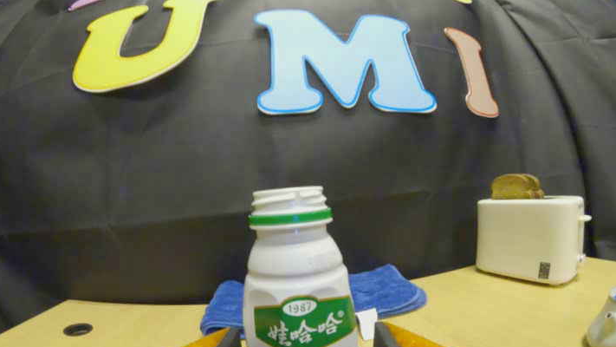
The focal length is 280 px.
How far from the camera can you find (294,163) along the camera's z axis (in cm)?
50.1

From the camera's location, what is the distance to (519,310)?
284 millimetres

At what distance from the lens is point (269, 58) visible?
52.9cm

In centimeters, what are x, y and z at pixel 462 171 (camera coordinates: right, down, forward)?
(36.5, -1.7, 58.7)

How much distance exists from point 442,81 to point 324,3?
1.200 ft

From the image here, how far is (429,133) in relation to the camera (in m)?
0.571

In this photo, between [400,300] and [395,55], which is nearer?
[400,300]

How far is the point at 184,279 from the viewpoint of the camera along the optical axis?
1.470ft

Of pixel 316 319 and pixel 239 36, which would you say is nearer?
pixel 316 319

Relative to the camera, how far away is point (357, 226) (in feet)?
1.684

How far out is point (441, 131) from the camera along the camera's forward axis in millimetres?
581

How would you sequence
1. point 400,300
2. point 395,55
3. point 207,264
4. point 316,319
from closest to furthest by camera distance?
point 316,319 < point 400,300 < point 207,264 < point 395,55

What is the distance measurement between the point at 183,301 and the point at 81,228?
0.269 meters

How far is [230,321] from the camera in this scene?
0.323 metres

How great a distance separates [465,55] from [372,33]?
0.308 m

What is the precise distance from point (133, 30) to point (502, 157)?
99.1 centimetres

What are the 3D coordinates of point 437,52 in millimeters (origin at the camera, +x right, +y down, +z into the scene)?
(347, -384, 628)
